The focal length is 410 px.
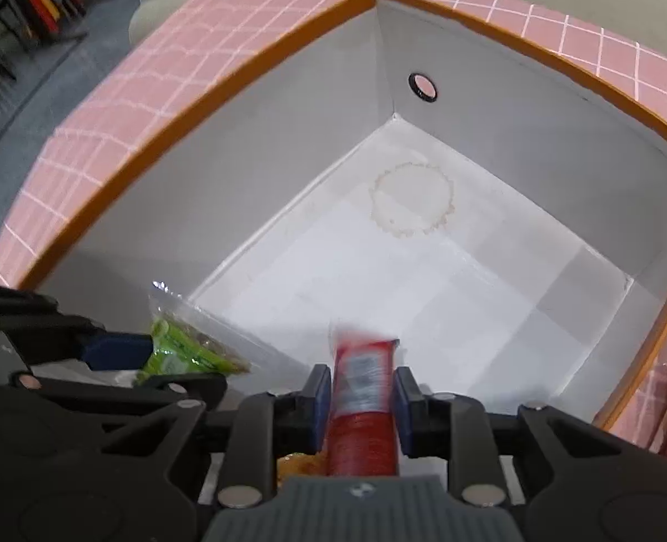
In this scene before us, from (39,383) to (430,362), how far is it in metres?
0.188

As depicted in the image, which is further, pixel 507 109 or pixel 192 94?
pixel 192 94

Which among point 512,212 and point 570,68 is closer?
point 570,68

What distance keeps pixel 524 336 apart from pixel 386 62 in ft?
0.625

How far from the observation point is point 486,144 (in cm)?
24.0

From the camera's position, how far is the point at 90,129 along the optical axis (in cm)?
39.5

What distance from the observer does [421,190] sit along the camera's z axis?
265mm

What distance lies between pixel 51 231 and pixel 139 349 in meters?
0.262

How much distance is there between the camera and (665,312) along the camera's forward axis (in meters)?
0.104

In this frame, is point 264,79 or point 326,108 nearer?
point 264,79

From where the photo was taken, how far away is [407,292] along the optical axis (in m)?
0.239

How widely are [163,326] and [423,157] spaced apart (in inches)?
7.80

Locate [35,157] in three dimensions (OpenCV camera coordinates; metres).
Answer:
(-1.084, -0.411, 1.178)

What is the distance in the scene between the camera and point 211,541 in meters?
0.045

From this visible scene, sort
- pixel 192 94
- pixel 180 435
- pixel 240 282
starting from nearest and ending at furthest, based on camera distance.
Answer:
pixel 180 435
pixel 240 282
pixel 192 94

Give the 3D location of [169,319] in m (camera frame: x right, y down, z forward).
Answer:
(-0.080, 0.023, 0.191)

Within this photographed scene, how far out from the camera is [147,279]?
230 mm

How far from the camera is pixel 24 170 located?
117.3 cm

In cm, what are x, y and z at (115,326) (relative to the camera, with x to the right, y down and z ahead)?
(-13.6, 3.3, 23.1)

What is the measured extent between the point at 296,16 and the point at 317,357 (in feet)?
1.208

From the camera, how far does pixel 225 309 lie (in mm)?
262

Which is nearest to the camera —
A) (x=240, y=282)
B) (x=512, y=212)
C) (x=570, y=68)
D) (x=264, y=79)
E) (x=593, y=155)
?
(x=570, y=68)

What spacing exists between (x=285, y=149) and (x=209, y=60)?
9.18 inches
